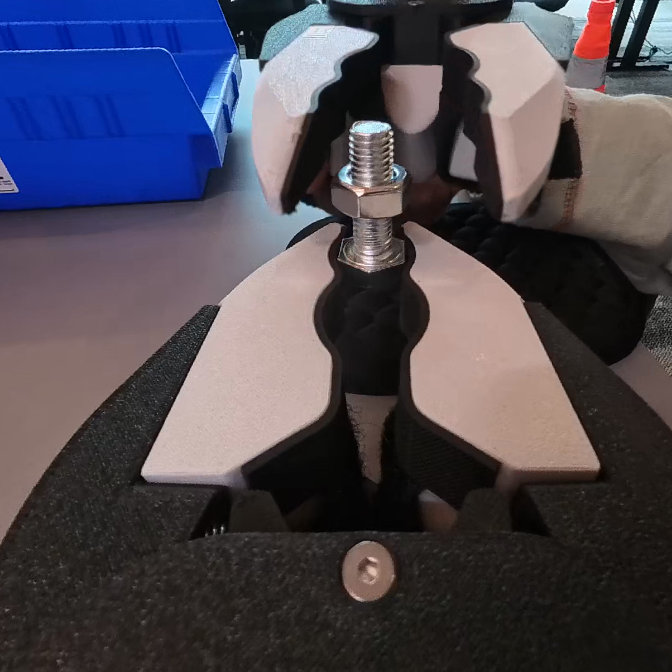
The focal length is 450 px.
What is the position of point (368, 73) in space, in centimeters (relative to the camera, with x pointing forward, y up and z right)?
(12.9, 8.3, 1.0)

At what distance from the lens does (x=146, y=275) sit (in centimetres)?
26.3

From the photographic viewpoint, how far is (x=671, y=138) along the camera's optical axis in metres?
0.208

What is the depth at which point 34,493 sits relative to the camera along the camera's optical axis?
0.230ft

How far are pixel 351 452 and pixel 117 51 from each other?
237 millimetres

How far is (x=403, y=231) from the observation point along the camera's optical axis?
116 mm

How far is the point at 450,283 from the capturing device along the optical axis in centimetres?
9.8

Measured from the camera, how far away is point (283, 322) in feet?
0.302

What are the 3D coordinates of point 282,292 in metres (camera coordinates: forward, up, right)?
(0.099, 0.011, -0.011)

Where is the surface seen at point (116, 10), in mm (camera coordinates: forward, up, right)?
(374, 293, -197)

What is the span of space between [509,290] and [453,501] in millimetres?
44

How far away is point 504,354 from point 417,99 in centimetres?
12.5

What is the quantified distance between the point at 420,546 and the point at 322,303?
52 millimetres

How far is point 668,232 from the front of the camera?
22.1 cm

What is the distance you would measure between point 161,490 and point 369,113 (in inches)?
5.46

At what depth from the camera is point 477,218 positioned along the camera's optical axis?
25.5 cm

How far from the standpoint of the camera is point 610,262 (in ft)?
0.746
